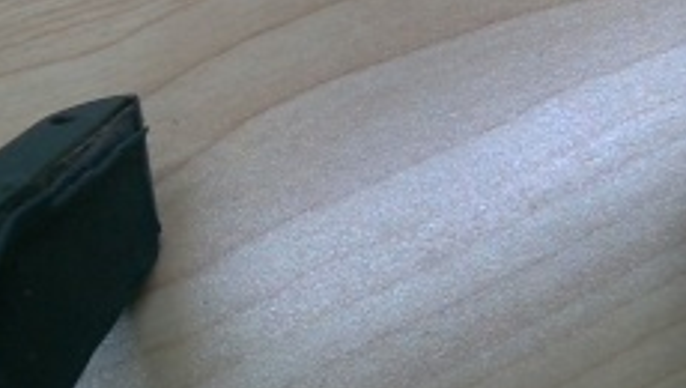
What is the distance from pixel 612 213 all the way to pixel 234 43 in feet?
0.23

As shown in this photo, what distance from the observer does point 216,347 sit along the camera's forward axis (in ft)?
0.32

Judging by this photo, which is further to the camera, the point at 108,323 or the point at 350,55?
the point at 350,55

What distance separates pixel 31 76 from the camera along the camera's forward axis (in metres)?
0.12

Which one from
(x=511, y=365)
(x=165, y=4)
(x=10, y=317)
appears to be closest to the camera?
(x=10, y=317)

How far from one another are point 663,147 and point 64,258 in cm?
8.8

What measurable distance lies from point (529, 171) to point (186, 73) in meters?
0.06

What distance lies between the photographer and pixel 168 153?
109 mm

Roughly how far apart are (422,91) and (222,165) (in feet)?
0.12

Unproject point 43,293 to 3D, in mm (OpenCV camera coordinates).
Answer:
(-30, 10, 71)

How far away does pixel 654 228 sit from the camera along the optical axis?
98 mm

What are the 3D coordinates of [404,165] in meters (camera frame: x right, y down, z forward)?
(0.010, -0.005, 0.104)

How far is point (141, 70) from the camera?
114 millimetres

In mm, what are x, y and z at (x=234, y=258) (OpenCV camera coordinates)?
(-16, 10, 102)

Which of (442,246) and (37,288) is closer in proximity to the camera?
(37,288)

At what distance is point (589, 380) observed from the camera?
0.304 ft

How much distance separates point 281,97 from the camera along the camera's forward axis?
0.11 meters

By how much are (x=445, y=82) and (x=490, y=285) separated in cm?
3.5

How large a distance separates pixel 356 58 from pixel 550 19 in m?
0.04

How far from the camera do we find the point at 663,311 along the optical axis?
0.09 meters

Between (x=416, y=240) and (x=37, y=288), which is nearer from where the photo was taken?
(x=37, y=288)

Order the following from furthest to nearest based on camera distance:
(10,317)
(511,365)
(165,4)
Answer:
(165,4) > (511,365) > (10,317)

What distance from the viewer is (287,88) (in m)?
0.11
